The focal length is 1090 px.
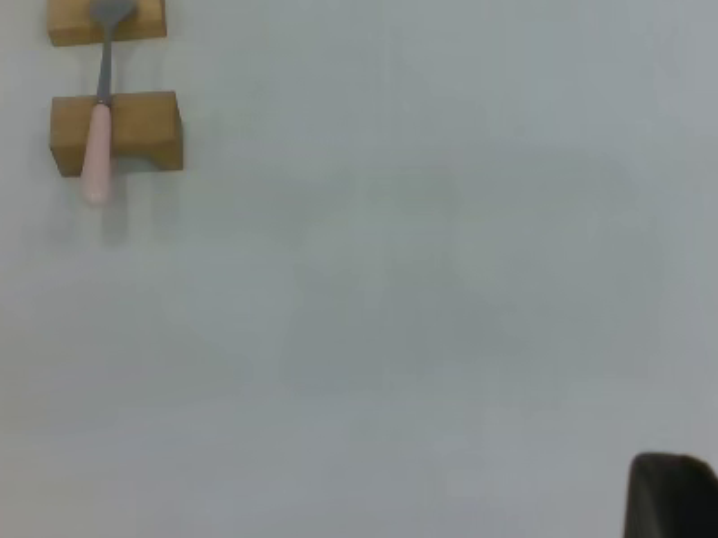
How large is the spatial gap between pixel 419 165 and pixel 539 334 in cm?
10.8

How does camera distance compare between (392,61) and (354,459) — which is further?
(392,61)

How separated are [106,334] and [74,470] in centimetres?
6.5

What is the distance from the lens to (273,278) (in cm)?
52.6

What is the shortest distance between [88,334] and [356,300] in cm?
12.6

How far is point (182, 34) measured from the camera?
0.593 metres

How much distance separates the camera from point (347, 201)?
0.547 m

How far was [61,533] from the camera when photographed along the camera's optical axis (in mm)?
465

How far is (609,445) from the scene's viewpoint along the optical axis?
49.4 cm

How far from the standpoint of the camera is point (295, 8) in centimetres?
60.6

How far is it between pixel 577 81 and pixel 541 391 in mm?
182

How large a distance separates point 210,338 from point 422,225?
0.392 ft

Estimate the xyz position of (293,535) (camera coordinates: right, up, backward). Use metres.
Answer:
(-0.028, -0.113, -0.469)

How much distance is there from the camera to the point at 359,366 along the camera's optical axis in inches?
19.92

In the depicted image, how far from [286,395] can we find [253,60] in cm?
19.5

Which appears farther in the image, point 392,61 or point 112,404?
point 392,61

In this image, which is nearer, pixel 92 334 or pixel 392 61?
pixel 92 334

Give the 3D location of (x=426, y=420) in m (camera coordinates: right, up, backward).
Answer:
(0.030, -0.068, -0.495)

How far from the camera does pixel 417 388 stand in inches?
19.76

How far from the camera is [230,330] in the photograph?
0.511m

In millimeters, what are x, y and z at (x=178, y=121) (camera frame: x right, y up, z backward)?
(-90, 74, -543)
